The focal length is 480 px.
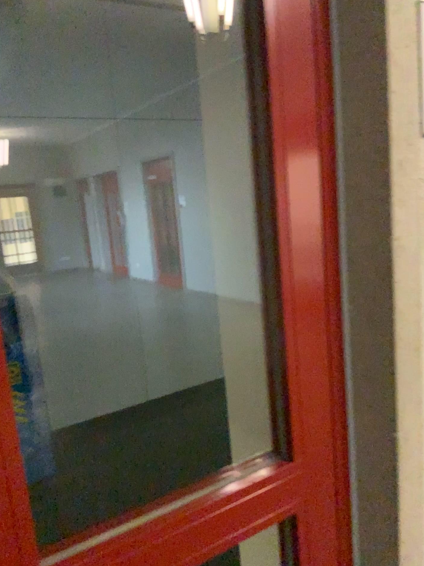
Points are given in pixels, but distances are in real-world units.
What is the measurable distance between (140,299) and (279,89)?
2945mm

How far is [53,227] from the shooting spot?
3.16m

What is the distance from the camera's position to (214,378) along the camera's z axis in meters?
3.94

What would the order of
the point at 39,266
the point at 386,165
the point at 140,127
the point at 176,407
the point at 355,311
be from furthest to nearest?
1. the point at 176,407
2. the point at 140,127
3. the point at 39,266
4. the point at 355,311
5. the point at 386,165

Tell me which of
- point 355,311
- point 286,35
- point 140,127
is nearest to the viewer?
point 286,35

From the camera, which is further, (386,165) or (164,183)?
(164,183)

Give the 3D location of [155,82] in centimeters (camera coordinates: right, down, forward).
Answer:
(-40, -145, 344)

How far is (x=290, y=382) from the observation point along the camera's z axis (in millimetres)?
788

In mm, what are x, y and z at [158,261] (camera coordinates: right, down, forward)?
(-403, -159, 3586)

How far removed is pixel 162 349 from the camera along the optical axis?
3.68m

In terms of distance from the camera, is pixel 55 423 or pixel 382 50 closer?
pixel 382 50

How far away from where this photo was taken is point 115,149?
131 inches

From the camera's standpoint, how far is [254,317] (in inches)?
51.7

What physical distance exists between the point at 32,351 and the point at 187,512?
88.6 inches

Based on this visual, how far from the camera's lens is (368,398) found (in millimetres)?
831

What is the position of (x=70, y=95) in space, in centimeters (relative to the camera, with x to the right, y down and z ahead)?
(-93, -123, 313)

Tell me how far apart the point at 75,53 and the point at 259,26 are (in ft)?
9.29

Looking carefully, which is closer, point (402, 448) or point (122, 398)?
point (402, 448)

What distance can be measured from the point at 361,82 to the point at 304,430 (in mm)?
567

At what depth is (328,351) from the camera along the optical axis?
0.79 meters

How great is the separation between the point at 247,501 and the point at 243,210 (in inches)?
30.3

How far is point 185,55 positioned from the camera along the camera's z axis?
3.55 meters

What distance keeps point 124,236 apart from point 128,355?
88 centimetres
